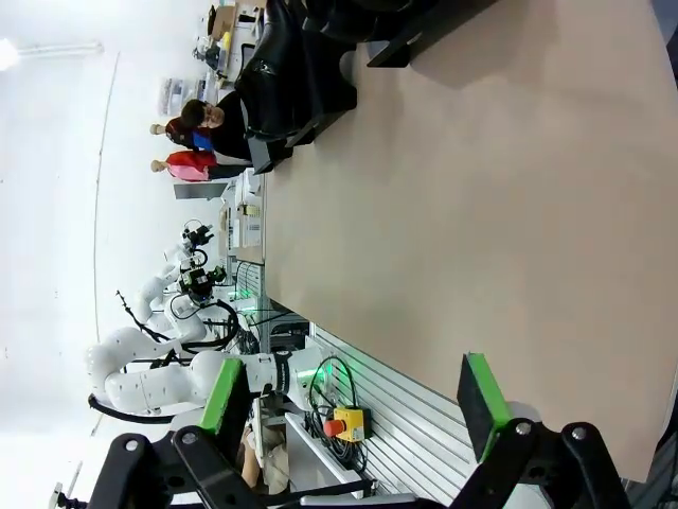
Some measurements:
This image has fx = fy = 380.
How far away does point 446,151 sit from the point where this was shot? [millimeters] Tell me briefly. Point 446,151 sits 394 millimeters from the camera.
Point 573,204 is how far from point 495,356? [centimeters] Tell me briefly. Point 495,356 and point 573,204 are 15.5 centimeters apart.
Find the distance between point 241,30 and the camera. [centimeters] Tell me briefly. The distance between the lens and point 241,30 is 355.6 centimeters.
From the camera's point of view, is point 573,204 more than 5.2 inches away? Yes
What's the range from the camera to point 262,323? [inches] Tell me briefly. The distance from the camera to point 262,323 is 82.1 inches.
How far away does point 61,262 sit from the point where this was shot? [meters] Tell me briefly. From the lens, point 61,262 is about 3.995 meters away.
